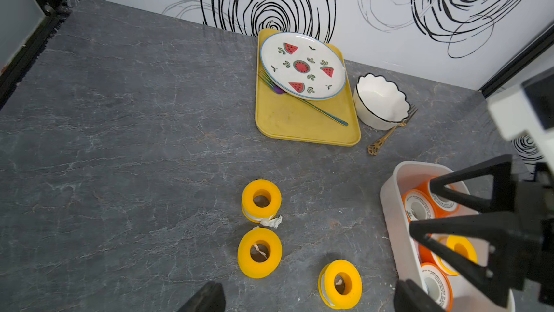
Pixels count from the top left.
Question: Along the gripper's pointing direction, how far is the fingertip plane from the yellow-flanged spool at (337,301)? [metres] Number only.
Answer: 0.120

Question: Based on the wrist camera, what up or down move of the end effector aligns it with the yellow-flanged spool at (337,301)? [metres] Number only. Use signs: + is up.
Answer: -0.193

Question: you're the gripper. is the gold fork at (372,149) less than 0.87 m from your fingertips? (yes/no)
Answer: yes

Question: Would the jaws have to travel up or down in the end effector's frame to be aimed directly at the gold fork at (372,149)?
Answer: down

